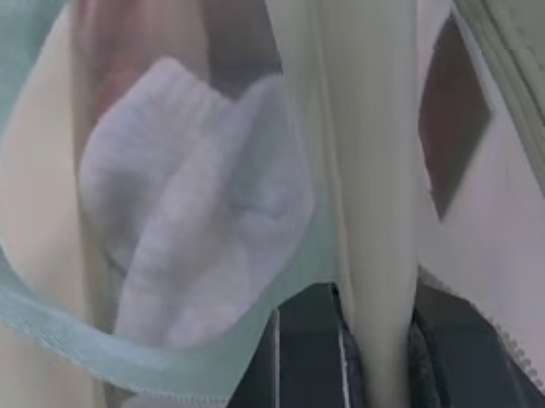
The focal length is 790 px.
Q: What is the distance between the camera and the spot at pixel (209, 165) (centimeters)?
A: 21.2 centimetres
Q: Depth estimate for the spot at pixel (163, 155), please. Give it in centimeters.
A: 21.9 centimetres
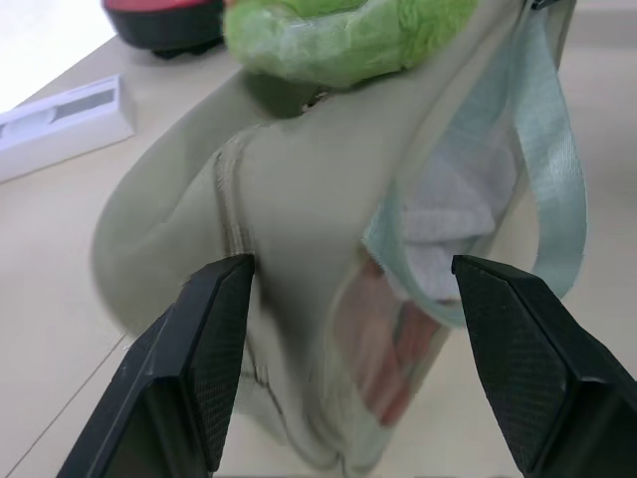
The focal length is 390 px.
Q: What is the distance between the camera and the spot at pixel (246, 76) (centimeters)?
A: 12.5 centimetres
Q: Depth estimate for the spot at pixel (148, 88), please. Give it in centimeters.
A: 44.7 centimetres
